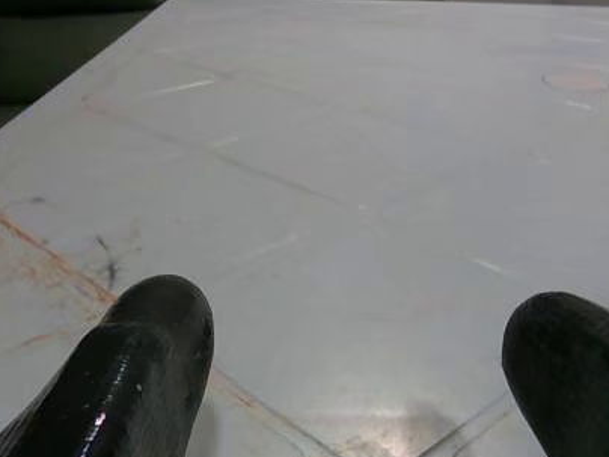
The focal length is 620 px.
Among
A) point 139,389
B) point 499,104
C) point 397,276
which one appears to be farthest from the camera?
point 499,104

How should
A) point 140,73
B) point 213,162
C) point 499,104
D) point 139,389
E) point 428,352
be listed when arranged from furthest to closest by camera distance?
point 140,73
point 499,104
point 213,162
point 428,352
point 139,389

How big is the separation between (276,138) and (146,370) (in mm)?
298

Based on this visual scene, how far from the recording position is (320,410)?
17.0 cm

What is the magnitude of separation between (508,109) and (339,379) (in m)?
0.289

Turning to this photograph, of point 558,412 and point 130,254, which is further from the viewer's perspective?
point 130,254

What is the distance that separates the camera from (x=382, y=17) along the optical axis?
28.61 inches

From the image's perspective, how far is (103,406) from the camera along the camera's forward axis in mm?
65

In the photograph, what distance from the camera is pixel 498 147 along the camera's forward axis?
34.8cm

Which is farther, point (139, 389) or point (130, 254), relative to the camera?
point (130, 254)

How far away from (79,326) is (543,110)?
0.328 metres

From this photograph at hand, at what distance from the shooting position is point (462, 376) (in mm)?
182

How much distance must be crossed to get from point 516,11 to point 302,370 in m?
0.682

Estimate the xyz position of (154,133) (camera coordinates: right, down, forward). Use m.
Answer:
(-0.090, -0.056, 0.371)

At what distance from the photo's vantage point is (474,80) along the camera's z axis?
0.469 metres

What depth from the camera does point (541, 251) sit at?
0.245 metres

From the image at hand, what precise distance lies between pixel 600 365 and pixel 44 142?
0.348 metres

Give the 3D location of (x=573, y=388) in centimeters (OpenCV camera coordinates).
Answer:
(3.7, 2.2, 8.2)

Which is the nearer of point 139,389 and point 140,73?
point 139,389

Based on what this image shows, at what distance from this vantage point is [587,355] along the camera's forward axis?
0.079m

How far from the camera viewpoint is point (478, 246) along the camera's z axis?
249mm

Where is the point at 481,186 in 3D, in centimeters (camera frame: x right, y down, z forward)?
(8.7, -2.0, 30.0)
